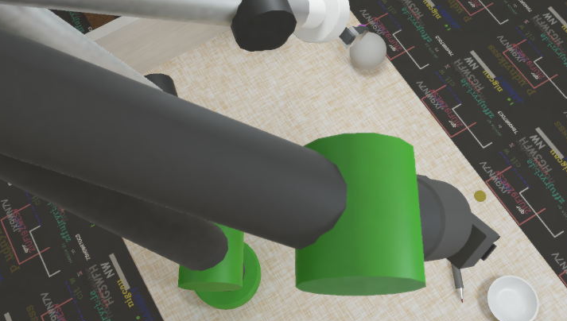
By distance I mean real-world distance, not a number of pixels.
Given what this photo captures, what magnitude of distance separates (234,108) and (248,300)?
13.62 inches

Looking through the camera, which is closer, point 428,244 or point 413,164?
point 413,164

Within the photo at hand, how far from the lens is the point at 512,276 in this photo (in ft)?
2.875

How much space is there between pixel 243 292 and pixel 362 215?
561 mm

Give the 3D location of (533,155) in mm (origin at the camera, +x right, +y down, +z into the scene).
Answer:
(773, -16, 1739)

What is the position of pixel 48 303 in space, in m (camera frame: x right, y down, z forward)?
(-0.678, 0.412, 1.610)

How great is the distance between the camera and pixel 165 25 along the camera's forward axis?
96.9cm

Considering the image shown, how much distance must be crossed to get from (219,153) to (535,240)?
1.553 metres

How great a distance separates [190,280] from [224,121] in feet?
1.358

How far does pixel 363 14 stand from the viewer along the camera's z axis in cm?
194.4

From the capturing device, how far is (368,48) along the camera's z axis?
3.230 ft

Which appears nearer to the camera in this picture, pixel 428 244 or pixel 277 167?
pixel 277 167

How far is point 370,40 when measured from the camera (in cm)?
98.6

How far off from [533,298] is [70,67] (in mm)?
803

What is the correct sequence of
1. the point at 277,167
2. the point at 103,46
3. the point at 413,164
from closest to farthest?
1. the point at 277,167
2. the point at 413,164
3. the point at 103,46

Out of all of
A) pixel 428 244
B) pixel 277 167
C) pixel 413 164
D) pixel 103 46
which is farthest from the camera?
pixel 103 46

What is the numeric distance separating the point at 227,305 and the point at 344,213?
0.564 meters

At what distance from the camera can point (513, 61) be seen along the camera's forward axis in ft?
6.107

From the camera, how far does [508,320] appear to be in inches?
33.91

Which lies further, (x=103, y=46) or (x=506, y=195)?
(x=506, y=195)

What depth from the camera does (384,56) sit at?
3.290ft

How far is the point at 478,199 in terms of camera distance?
943 millimetres

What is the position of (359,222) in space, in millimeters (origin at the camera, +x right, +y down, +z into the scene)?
(46, 38, 338)
